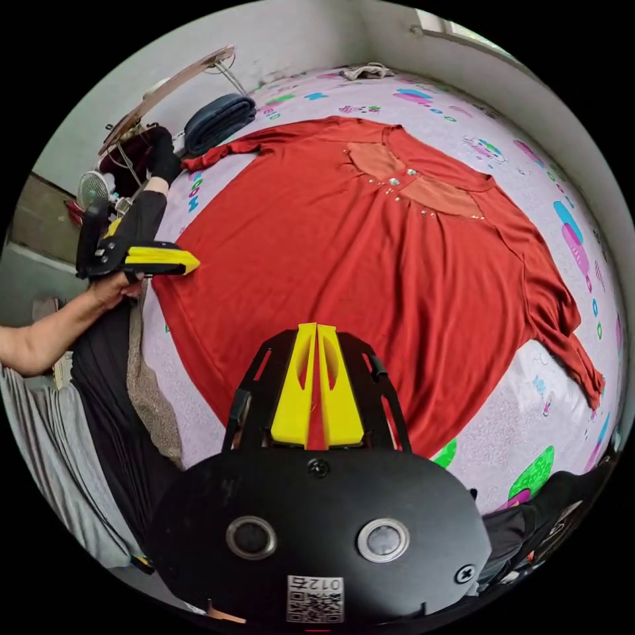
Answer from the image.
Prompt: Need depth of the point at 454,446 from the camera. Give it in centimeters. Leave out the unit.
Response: 21.5

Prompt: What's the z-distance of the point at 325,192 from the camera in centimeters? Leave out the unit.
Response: 34.6

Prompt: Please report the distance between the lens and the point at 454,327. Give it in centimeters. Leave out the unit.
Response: 25.1

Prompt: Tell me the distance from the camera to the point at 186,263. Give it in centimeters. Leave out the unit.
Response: 32.0

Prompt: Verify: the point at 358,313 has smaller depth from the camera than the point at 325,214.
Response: Yes.

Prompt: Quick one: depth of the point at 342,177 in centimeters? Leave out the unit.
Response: 34.7

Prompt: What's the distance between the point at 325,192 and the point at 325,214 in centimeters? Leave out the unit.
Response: 6.9

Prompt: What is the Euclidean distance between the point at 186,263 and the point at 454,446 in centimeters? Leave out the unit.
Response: 60.8

